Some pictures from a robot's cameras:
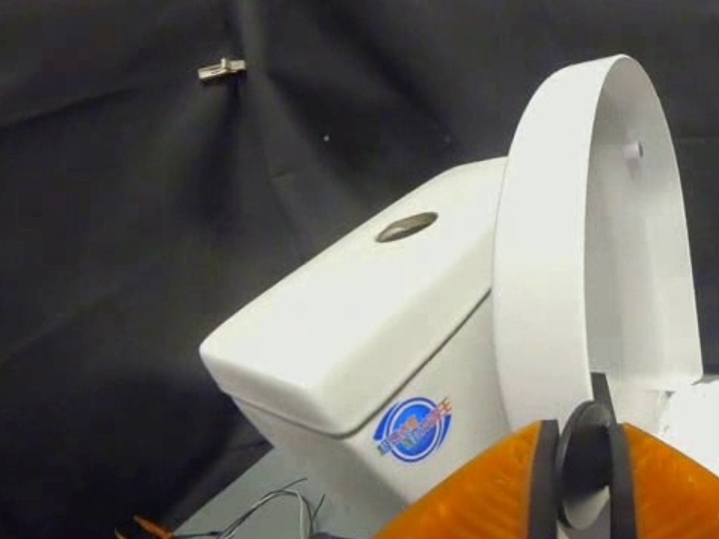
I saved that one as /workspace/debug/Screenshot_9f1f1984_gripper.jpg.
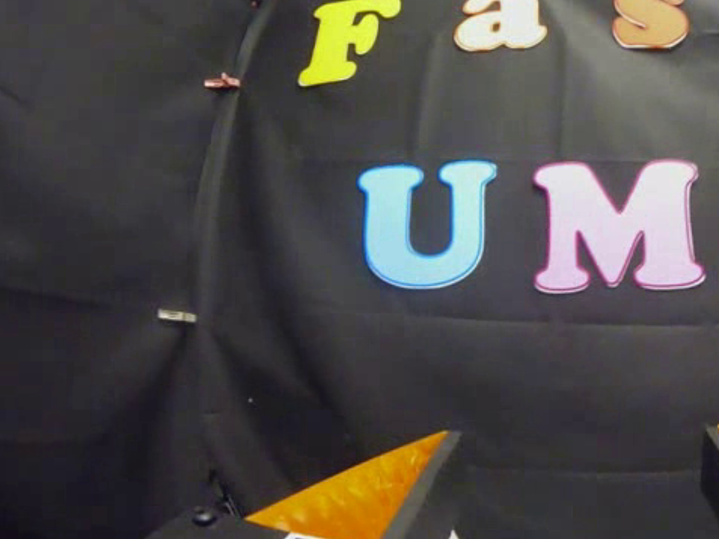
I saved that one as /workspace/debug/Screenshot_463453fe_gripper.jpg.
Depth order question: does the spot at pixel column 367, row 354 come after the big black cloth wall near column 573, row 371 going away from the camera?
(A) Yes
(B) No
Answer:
(A) Yes
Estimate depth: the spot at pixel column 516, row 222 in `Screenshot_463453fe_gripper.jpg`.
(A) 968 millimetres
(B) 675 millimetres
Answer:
(A) 968 millimetres
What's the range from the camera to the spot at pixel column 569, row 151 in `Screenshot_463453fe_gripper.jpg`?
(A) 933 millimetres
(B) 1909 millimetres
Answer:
(A) 933 millimetres
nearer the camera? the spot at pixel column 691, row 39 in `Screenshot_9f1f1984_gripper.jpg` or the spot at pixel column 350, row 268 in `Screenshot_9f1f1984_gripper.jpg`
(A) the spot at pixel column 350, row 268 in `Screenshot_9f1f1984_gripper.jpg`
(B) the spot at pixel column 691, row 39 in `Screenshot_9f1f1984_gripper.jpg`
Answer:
(A) the spot at pixel column 350, row 268 in `Screenshot_9f1f1984_gripper.jpg`
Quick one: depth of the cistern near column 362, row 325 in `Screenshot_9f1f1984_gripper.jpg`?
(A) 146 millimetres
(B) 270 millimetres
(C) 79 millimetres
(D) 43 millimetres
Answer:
(B) 270 millimetres
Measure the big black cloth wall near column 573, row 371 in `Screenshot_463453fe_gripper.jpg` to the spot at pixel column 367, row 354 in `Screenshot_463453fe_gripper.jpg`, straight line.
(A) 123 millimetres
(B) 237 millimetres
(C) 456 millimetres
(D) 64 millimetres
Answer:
(C) 456 millimetres
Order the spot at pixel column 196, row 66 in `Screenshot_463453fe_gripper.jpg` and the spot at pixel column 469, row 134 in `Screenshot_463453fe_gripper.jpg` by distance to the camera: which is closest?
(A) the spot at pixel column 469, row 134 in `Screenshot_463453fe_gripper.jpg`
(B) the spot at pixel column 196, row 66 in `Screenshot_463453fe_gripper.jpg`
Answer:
(A) the spot at pixel column 469, row 134 in `Screenshot_463453fe_gripper.jpg`
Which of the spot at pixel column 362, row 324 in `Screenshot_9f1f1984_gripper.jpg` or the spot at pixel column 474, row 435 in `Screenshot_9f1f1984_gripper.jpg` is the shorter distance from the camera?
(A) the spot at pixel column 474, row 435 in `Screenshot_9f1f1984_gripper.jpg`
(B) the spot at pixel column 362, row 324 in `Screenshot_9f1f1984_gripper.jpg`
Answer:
(B) the spot at pixel column 362, row 324 in `Screenshot_9f1f1984_gripper.jpg`
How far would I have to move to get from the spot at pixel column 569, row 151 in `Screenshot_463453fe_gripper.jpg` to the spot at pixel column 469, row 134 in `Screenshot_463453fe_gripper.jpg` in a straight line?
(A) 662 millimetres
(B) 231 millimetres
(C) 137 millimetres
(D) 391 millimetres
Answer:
(B) 231 millimetres
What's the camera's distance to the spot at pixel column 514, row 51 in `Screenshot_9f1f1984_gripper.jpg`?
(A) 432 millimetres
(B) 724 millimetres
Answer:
(B) 724 millimetres
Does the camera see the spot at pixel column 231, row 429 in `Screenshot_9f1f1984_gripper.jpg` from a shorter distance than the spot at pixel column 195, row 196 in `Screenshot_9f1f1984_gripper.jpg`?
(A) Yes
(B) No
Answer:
(B) No
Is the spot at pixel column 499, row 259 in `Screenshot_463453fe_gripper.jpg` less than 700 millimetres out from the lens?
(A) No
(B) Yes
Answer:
(A) No
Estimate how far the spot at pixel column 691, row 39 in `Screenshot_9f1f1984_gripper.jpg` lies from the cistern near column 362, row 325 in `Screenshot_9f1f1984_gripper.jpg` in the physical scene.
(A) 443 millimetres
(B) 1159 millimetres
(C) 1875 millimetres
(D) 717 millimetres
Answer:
(D) 717 millimetres
